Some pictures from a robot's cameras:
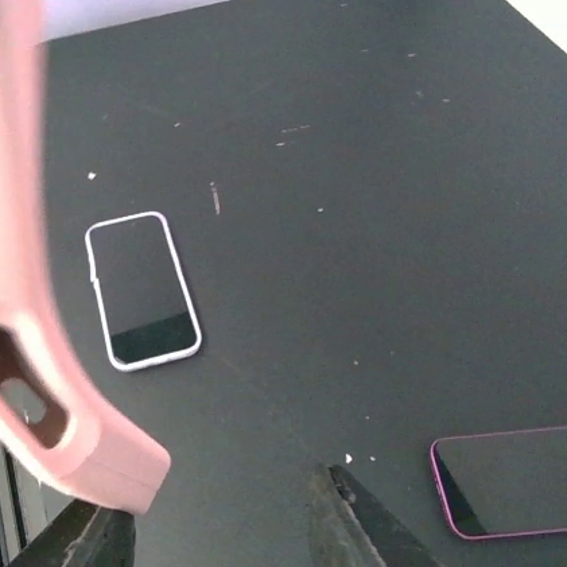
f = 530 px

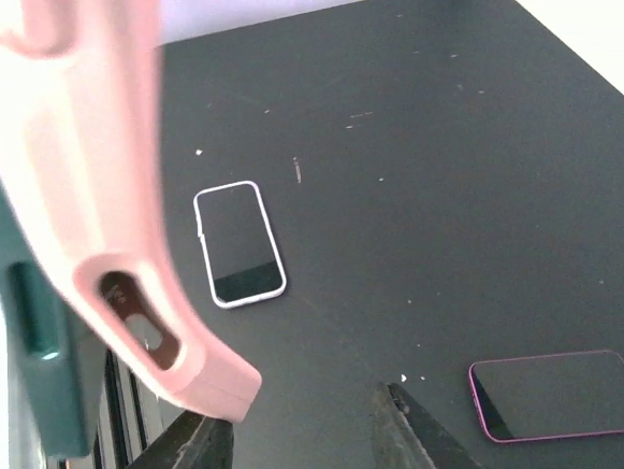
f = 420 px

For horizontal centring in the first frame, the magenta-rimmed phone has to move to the left.
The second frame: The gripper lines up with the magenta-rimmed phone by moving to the right.
